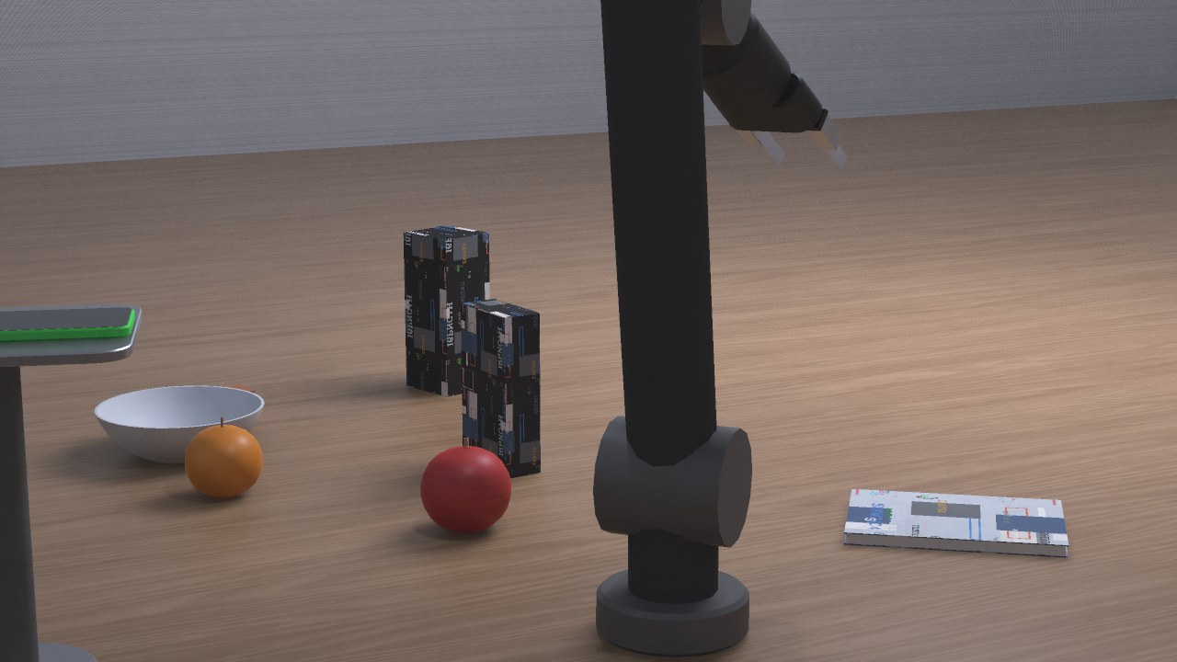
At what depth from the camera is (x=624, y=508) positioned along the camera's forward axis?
148.2 cm

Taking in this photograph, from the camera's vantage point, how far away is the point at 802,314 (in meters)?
2.691

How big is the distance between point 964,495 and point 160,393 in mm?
854

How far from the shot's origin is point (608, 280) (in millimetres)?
2928

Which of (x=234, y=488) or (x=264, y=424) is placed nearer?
(x=234, y=488)

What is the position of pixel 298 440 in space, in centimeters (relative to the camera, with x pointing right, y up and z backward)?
(-30.8, -11.7, -207.0)

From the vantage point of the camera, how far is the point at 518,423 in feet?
6.325

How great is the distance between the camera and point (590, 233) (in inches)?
131.59

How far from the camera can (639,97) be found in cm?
136.3

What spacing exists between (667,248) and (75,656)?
21.22 inches

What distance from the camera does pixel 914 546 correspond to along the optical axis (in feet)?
5.673

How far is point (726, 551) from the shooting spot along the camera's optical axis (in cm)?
172.1

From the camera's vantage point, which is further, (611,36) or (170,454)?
(170,454)

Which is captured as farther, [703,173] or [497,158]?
[497,158]

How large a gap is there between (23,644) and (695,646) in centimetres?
49.7

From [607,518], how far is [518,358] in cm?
44.5

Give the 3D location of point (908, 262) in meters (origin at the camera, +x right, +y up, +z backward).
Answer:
(0.506, 0.108, -3.075)
